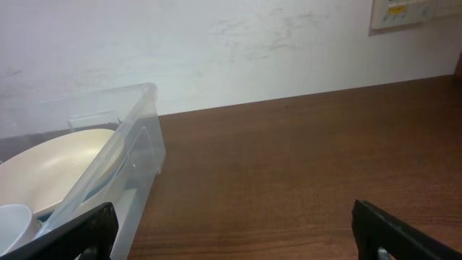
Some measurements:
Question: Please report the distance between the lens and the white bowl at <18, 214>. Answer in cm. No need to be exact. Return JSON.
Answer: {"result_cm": 19}

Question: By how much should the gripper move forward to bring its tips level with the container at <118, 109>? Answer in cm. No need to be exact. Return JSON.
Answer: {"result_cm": 33}

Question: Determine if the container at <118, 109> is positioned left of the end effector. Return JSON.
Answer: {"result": true}

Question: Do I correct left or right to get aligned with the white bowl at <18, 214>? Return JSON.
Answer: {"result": "left"}

